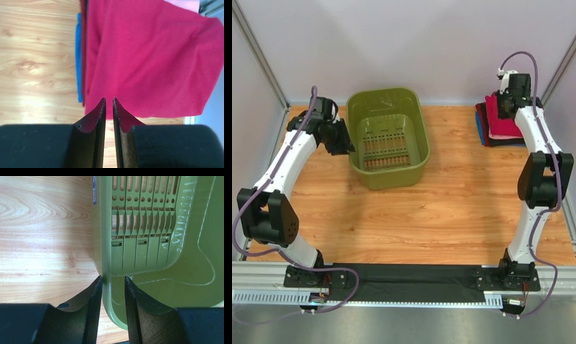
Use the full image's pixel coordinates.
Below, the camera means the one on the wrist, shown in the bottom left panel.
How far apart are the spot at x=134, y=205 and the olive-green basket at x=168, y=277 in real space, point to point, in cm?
18 cm
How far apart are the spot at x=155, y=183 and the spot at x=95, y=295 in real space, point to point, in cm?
28 cm
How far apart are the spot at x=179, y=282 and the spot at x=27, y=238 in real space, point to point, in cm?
33 cm
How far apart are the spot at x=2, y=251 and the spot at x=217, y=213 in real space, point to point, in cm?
42 cm
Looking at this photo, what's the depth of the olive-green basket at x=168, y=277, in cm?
33 cm
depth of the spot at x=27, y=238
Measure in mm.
251 mm
